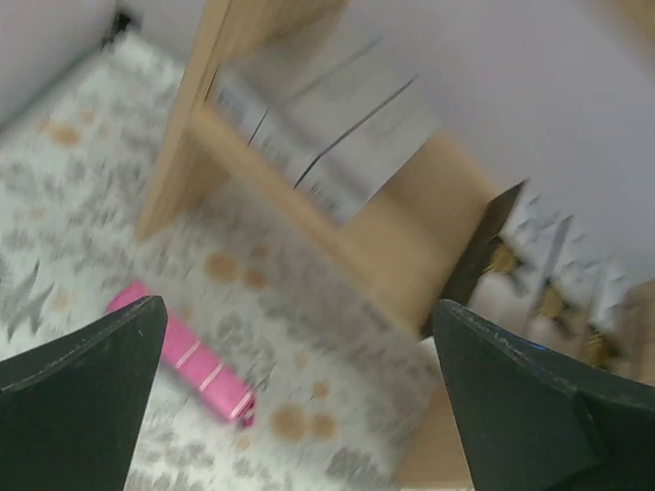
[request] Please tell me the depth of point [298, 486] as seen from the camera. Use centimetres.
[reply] 44.6 cm.
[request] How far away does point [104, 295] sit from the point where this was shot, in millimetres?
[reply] 436 mm.
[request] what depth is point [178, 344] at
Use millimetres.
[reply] 414 mm.
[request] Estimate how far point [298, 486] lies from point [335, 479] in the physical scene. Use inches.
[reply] 1.7 in.
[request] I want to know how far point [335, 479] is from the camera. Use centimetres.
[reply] 46.7 cm.
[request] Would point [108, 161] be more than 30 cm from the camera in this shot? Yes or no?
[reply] Yes.
